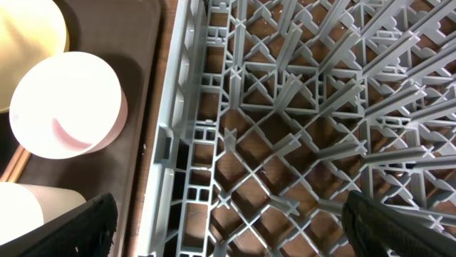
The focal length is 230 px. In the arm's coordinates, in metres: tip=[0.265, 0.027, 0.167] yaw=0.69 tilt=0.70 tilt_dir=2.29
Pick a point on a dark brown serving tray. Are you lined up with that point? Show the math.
Dark brown serving tray: at (111, 25)
Spot straight below the gripper: (229, 199)
Gap right in the image ≈ -0.166 m
Gap up in the image ≈ 0.228 m
Image right, in the arm's axes = (cos(yaw), sin(yaw)) = (cos(0.69), sin(0.69)) = (0.771, 0.637)
Image up, in the arm's axes = (-sin(yaw), cos(yaw)) = (-0.637, 0.771)
Move = gap right × image right + gap up × image up = -0.166 × (0.771, 0.637) + 0.228 × (-0.637, 0.771) = (-0.273, 0.070) m
Target = tip + move = (0.265, 0.027) + (-0.273, 0.070) = (-0.008, 0.097) m
Distance to move = √((-0.273)² + 0.070²) = 0.282 m
Lined up (within 0.02 m)? 0.282 ≥ 0.02, so no
